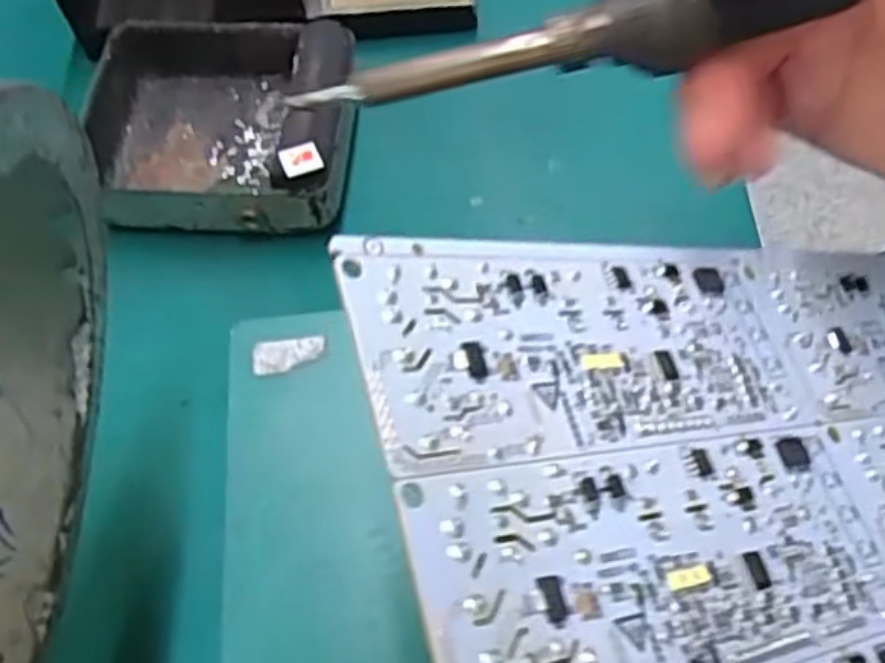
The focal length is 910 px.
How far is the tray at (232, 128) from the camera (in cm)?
33.4
